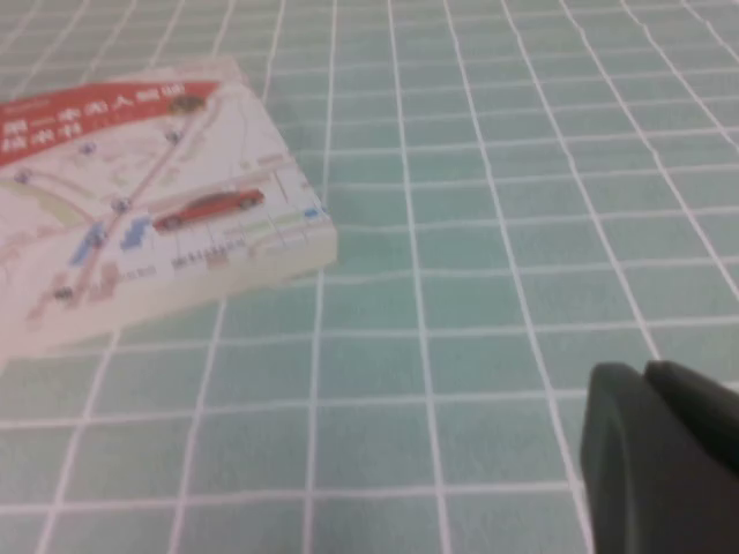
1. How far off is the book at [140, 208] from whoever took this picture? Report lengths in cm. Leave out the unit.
37.6
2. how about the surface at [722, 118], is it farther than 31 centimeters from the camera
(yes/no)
Yes
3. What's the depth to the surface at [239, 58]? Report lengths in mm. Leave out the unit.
554
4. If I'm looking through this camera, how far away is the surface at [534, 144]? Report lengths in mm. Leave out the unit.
427
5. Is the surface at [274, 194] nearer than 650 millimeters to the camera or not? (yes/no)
Yes
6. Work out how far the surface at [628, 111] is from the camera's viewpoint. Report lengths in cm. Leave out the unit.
44.8
